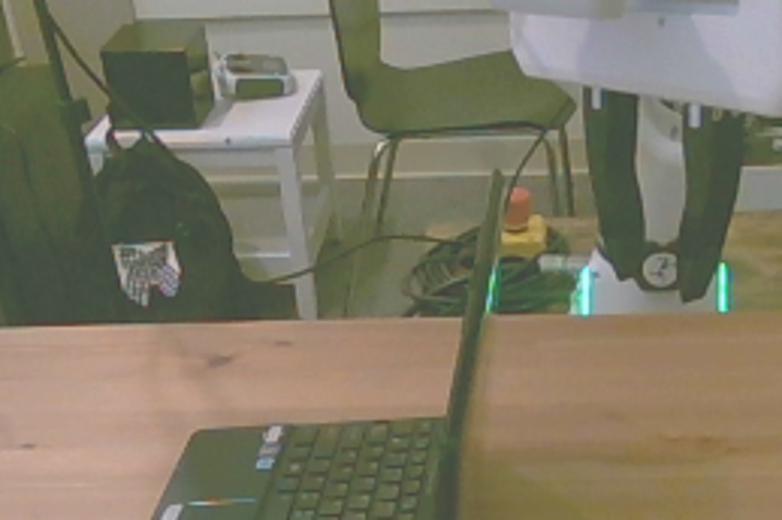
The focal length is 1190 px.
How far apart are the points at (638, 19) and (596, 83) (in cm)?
5.6
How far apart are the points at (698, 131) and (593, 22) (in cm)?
8.1
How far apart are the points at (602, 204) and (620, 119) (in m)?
0.04
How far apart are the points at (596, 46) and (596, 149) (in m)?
0.05
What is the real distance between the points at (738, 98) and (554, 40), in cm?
13.3
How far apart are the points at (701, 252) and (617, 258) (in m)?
0.07
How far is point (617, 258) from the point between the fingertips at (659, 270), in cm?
2.8
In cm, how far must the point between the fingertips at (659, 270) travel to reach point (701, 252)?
4.3
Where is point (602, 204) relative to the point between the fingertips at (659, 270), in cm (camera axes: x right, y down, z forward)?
-2.9, -3.5, 0.7
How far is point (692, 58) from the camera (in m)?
0.52
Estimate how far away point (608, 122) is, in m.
0.59
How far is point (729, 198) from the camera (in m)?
0.56
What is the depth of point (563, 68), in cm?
59.8
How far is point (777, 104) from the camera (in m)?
0.48
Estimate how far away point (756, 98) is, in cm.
49.1
